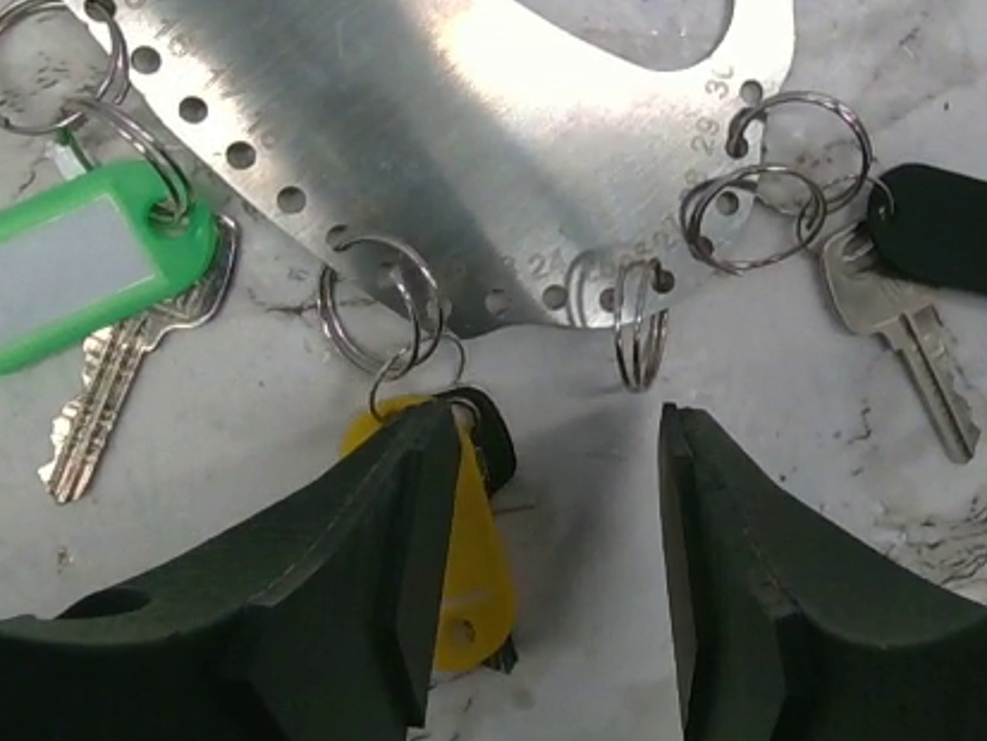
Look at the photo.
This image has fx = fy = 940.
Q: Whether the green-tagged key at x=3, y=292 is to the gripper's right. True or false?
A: false
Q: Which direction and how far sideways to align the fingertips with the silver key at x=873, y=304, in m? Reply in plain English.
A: Laterally, the silver key at x=873, y=304 lies away from the gripper tips by 0.058 m right.
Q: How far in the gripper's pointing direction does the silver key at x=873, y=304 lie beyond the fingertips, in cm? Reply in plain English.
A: The fingertips would come level with the silver key at x=873, y=304 after a forward move of 3.1 cm.
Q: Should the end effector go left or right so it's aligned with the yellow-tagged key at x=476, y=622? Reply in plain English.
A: With respect to the fingers, the yellow-tagged key at x=476, y=622 is located on the left.
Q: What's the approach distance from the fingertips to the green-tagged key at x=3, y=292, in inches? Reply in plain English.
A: The forward distance from the fingertips along the gripper's pointing direction to the green-tagged key at x=3, y=292 is 0.5 in.
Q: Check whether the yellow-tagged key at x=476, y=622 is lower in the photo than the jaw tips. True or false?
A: True.
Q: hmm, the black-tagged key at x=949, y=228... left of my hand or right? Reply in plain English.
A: To center on the black-tagged key at x=949, y=228, the arm must translate right.
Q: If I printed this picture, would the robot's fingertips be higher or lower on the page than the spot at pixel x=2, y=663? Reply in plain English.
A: The robot's fingertips are higher in the picture.
